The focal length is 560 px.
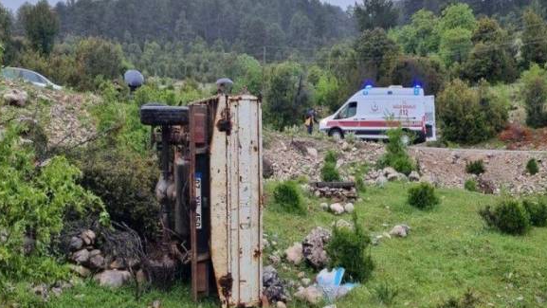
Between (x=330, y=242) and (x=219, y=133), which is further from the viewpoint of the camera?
(x=330, y=242)

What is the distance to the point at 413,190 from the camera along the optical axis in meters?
10.5

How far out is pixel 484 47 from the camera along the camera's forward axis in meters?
42.2

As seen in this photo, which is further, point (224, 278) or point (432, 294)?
point (432, 294)

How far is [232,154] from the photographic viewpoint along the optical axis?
4837 mm

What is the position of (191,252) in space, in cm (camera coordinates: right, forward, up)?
(-72, 492, -87)

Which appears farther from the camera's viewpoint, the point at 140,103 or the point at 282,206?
the point at 140,103

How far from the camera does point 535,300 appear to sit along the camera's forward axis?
6190 millimetres

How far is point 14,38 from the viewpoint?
34038 mm

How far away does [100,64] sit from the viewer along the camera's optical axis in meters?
32.1

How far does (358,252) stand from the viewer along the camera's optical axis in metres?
6.11

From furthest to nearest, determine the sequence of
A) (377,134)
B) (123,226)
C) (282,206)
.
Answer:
(377,134) > (282,206) > (123,226)

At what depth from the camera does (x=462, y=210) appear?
34.6 ft

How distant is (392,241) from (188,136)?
13.1 feet

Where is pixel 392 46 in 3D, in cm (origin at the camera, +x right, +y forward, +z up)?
(947, 4505, 857)

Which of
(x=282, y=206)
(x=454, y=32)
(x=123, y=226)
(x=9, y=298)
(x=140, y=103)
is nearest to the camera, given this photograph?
(x=9, y=298)

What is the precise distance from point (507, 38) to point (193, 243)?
158 ft

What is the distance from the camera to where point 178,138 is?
220 inches

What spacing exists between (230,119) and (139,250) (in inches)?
67.6

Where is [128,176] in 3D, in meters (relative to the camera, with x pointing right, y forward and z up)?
(-1.64, 6.29, -0.26)

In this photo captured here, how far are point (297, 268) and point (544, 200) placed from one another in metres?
8.39

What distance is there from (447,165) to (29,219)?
16711mm

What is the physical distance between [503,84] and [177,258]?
38.5 metres
